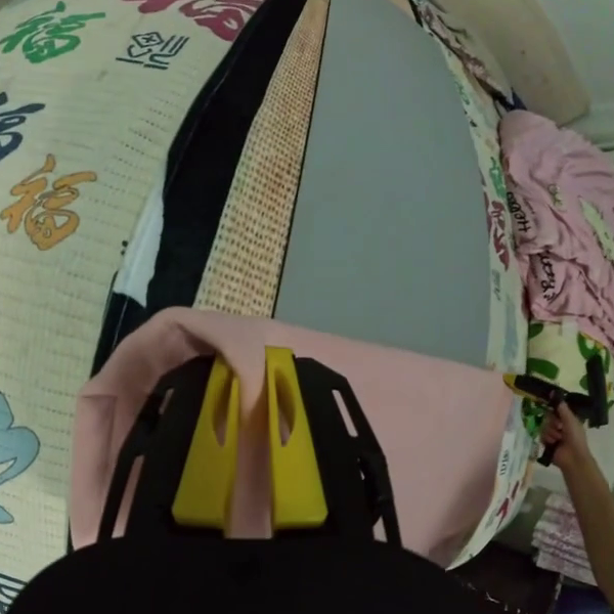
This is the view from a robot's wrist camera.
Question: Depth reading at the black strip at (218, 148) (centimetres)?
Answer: 25.9 cm.

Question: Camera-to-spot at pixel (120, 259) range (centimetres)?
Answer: 19.9 cm.

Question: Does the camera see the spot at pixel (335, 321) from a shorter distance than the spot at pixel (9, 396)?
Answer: No.

